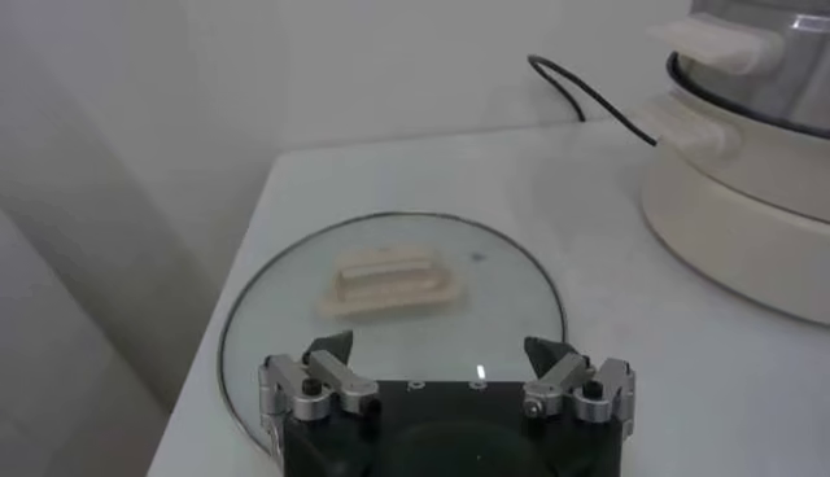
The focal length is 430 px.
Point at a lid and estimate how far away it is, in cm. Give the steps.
Pixel: (450, 340)
Opposite edges: (218, 357), (544, 272)
Apparent size = √((544 - 218)² + (357 - 272)²) = 337 px
Real size ≈ 28.2 cm
Distance from the camera = focal length × real size / apparent size = 430 × 28.2 / 337 = 36.0 cm
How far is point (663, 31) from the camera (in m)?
0.314
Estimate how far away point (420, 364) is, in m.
0.318
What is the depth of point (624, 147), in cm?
57.0
